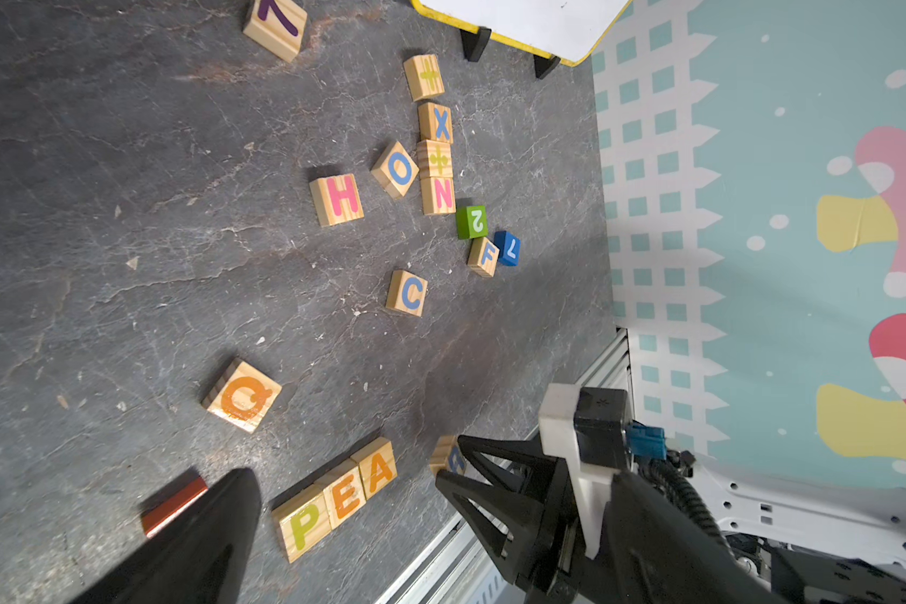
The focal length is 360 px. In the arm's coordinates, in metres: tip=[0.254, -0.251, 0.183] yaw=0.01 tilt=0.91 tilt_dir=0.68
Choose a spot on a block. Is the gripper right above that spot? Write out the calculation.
Block: at (277, 21)
Going straight down, the gripper lands at: (236, 390)
Error right in the image ≈ 0.017 m
Error up in the image ≈ 0.209 m
Image right, in the arm's axes = (cos(yaw), sin(yaw)) = (cos(0.01), sin(0.01)) = (1.000, 0.010)
Image up, in the arm's axes = (-sin(yaw), cos(yaw)) = (-0.010, 1.000)
Move = error right × image right + error up × image up = 0.017 × (1.000, 0.010) + 0.209 × (-0.010, 1.000) = (0.015, 0.209) m
Target = tip + move = (0.254, -0.251) + (0.015, 0.209) = (0.269, -0.042) m
Distance to move = √(0.015² + 0.209²) = 0.210 m
Lined up (within 0.02 m)? 0.210 ≥ 0.02, so no
